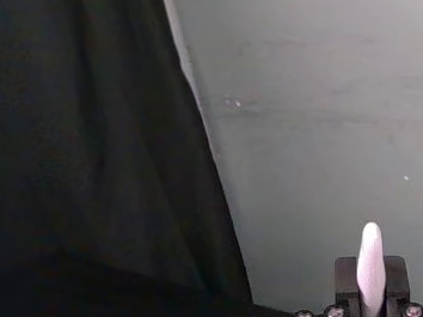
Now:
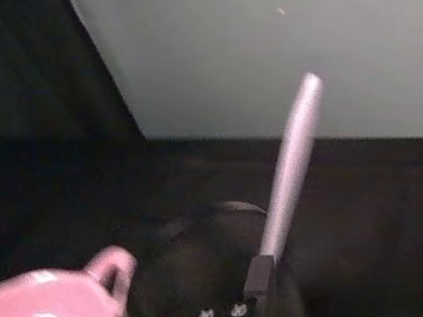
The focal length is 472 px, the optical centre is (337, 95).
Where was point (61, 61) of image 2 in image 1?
[189, 194]
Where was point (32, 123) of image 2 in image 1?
[152, 249]
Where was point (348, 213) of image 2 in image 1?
out of view
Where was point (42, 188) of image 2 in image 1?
out of view
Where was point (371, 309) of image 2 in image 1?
out of view
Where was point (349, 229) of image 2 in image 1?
out of view
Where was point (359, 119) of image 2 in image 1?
out of view
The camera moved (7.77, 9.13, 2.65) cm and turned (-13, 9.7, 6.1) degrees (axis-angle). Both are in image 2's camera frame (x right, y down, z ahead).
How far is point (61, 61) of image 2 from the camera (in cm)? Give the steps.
In image 1: (189, 194)
Lens distortion: small
With the camera's turn undone = (189, 194) rotated by (13, -9.7, -6.1) degrees = (107, 109)
Disparity in y = 109 - 61 = 48 px
Pixels from centre = 109 - 95 = 14 px
Depth = (focal length × move down - pixels from centre × move ahead) / disparity = (472 × 9.13 - 14 × 2.65) / 48 = (4309.36 - 37.1) / 48 = 4272.26 / 48 = 89.0 cm
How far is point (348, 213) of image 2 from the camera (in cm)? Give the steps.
In image 1: out of view, so can't triangulate
Depth by eye ≈ 40.5 cm
